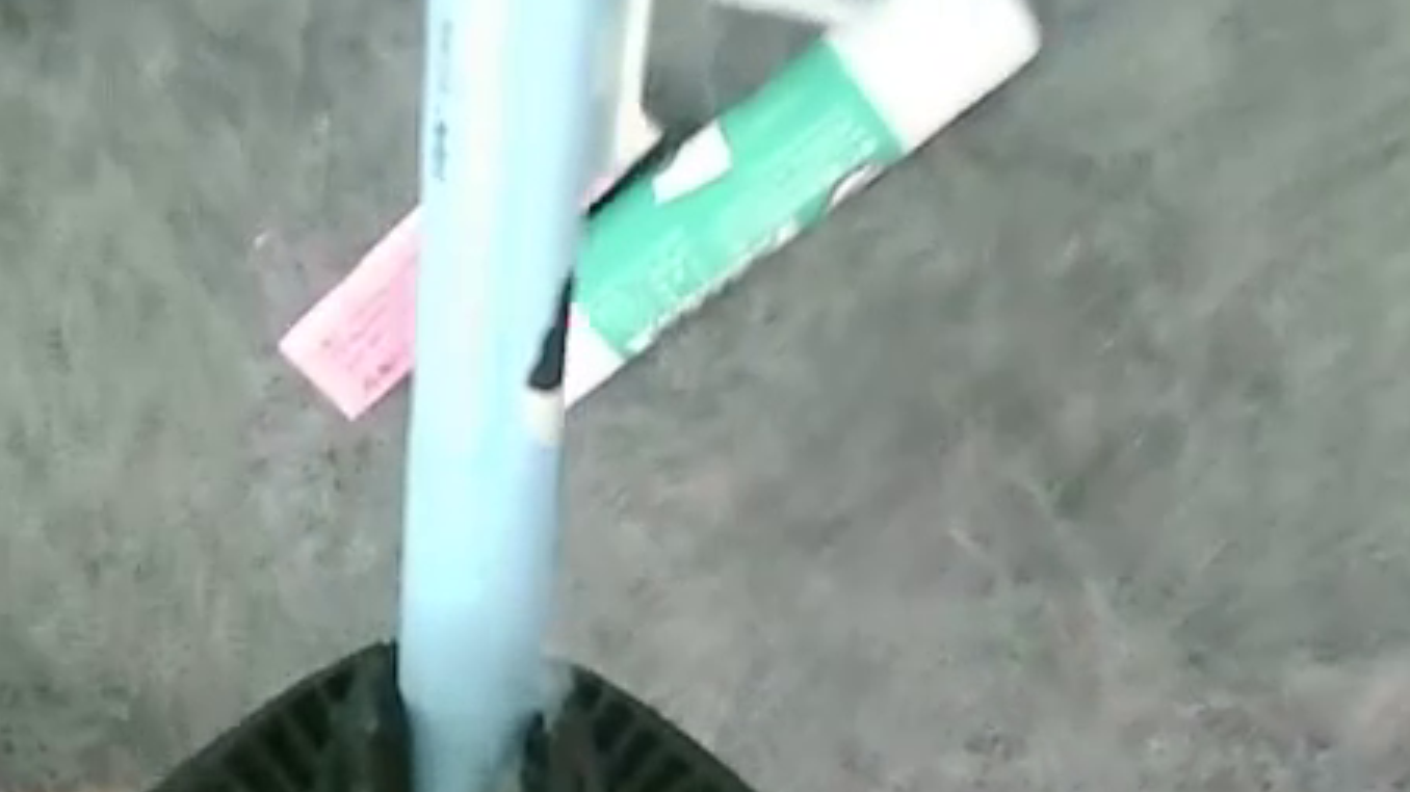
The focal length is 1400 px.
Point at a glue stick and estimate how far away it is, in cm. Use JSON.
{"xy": [946, 32], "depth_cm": 18.6}
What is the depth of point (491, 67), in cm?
9.9
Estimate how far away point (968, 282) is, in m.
0.210
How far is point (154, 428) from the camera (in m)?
0.217
